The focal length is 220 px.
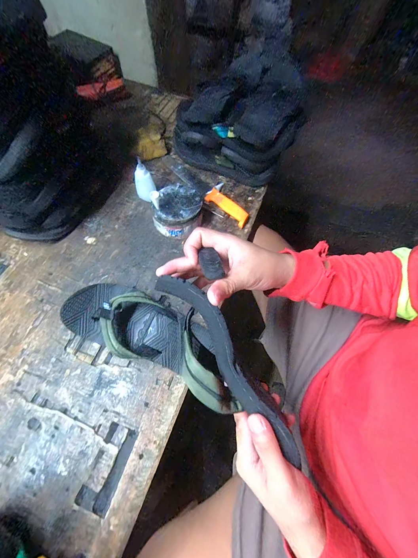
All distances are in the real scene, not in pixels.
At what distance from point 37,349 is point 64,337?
44 millimetres

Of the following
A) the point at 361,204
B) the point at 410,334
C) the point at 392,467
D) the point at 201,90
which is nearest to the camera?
the point at 392,467

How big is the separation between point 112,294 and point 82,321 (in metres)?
0.064

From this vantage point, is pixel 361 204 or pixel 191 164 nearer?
pixel 361 204

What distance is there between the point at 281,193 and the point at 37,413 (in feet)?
2.085

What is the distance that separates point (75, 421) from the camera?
34.1cm

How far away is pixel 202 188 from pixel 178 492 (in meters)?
0.602

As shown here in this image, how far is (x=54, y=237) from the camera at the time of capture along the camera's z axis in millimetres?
458

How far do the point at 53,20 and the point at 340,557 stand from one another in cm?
133.3

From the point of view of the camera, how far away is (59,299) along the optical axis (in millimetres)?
417

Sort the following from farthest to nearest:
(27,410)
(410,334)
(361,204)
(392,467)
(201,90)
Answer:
(201,90), (361,204), (27,410), (410,334), (392,467)

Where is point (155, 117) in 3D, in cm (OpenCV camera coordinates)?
(-15.1, -45.9, 63.4)

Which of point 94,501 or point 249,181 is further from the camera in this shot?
point 249,181

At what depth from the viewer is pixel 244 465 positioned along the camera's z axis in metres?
0.236

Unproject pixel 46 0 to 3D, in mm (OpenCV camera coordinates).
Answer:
(-483, -826, 663)

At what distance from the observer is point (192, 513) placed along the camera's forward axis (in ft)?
1.194

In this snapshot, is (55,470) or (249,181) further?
(249,181)

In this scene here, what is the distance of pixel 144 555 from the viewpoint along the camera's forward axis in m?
0.307

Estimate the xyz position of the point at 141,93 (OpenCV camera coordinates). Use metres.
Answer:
(-0.205, -0.564, 0.677)

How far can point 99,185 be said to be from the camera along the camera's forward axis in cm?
51.1

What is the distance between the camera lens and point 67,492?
310 millimetres

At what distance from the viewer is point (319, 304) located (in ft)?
1.122

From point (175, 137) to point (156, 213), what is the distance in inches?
10.96
